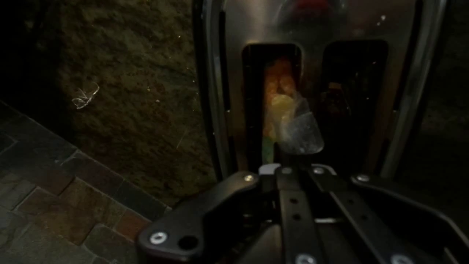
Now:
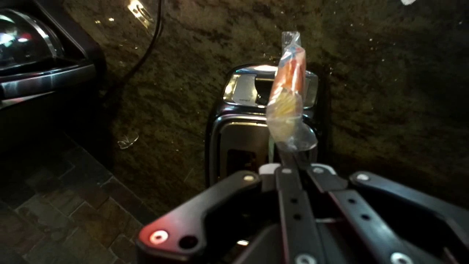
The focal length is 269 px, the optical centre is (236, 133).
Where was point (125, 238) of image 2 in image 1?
[104, 229]
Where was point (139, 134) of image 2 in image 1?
[100, 83]
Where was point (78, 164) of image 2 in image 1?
[23, 138]
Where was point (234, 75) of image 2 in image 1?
out of view
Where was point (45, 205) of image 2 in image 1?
out of view
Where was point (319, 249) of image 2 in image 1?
on the gripper
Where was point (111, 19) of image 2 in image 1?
out of view
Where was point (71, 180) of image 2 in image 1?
[13, 160]
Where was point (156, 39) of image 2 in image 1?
out of view
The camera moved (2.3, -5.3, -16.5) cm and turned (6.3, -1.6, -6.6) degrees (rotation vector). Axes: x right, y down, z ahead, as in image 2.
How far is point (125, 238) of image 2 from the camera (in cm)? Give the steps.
Match in image 1: (104, 229)
Lens distortion: small
Corrected for the turn = (104, 229) rotated by (-6.3, 1.6, 6.6) degrees = (96, 246)
Disparity in x = 96 - 125 = -29 px
Pixels from centre = 96 - 236 = -140 px
Depth = (focal length · move right - pixels from centre · move ahead) / disparity = (269 · 2.3 - (-140) · (-16.5)) / (-29) = (618.7 - 2310) / (-29) = -1691.3 / (-29) = 58.3 cm
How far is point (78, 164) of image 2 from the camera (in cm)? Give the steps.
Match in image 1: (23, 138)
Lens distortion: small
Corrected for the turn = (23, 138) rotated by (-6.3, 1.6, 6.6) degrees = (33, 144)
Disparity in x = 33 - 78 = -45 px
Pixels from centre = 33 - 236 = -203 px
Depth = (focal length · move right - pixels from centre · move ahead) / disparity = (269 · 2.3 - (-203) · (-16.5)) / (-45) = (618.7 - 3349.5) / (-45) = -2730.8 / (-45) = 60.7 cm
